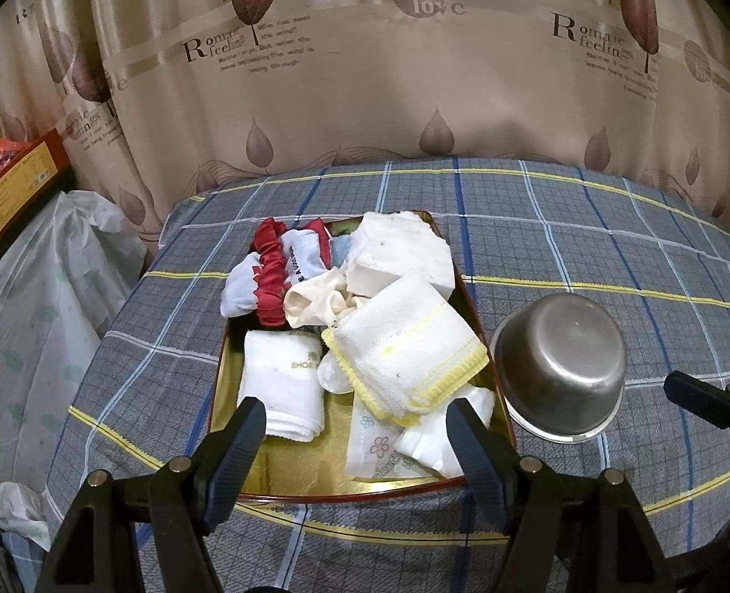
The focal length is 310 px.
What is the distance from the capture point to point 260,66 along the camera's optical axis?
345mm

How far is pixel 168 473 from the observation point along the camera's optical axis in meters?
0.063

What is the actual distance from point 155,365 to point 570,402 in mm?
361

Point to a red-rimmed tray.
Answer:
(471,317)

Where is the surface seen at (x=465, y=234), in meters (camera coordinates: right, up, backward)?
(0.112, 0.070, -0.331)

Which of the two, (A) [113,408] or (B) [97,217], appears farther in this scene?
(B) [97,217]

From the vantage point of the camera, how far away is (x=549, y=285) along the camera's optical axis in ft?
0.885

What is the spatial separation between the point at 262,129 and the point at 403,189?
256mm

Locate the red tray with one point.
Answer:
[339, 493]

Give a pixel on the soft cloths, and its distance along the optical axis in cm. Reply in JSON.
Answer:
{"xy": [405, 346], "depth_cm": 16.4}

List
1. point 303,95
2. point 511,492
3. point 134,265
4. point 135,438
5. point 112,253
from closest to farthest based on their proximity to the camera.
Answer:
1. point 511,492
2. point 135,438
3. point 303,95
4. point 112,253
5. point 134,265

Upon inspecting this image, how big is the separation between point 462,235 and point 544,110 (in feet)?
0.876

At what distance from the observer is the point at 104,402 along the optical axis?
0.227 metres

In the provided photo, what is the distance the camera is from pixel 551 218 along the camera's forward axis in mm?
340

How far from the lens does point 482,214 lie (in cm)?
35.4

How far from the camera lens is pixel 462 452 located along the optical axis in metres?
0.096

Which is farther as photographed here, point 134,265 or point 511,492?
point 134,265

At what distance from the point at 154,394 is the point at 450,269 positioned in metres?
0.280

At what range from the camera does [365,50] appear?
319mm

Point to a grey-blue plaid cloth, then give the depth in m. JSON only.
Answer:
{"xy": [537, 249], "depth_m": 0.305}

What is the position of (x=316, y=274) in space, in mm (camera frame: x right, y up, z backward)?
(-34, 16, -215)
